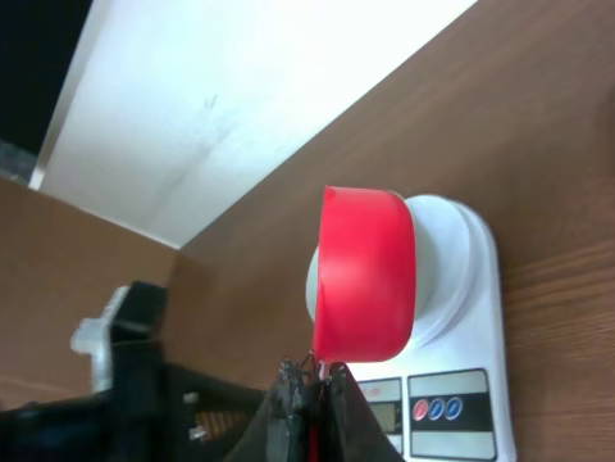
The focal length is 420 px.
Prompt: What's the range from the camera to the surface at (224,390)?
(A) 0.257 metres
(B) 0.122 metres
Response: (A) 0.257 metres

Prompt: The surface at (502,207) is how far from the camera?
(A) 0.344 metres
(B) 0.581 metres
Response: (A) 0.344 metres

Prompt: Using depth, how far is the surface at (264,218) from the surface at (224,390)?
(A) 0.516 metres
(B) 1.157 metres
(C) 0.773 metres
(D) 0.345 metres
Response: (A) 0.516 metres

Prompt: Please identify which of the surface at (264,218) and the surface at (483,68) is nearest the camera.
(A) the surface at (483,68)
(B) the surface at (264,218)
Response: (A) the surface at (483,68)

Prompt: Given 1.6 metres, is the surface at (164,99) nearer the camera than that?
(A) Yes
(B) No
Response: (A) Yes

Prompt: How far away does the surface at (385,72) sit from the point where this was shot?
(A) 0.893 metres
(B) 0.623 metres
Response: (B) 0.623 metres

